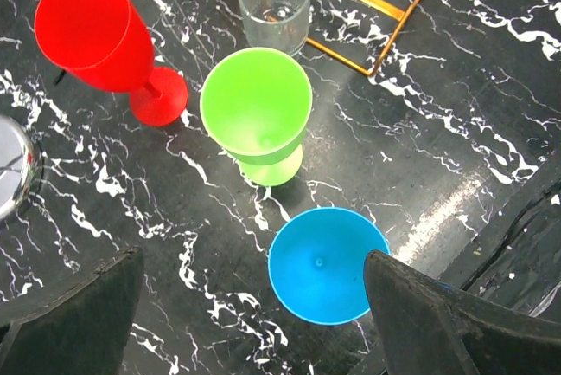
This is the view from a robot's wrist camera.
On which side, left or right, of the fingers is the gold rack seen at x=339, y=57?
Going by the photo, right.
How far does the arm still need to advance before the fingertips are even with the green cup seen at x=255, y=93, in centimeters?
19.9 centimeters.
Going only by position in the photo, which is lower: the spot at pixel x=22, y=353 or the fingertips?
The spot at pixel x=22, y=353 is lower in the photo.
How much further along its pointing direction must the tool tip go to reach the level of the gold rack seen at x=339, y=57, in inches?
13.4 inches forward.
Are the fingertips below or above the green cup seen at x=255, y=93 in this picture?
In the picture, the fingertips are below the green cup seen at x=255, y=93.
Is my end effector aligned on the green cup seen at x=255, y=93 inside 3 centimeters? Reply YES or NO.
NO.
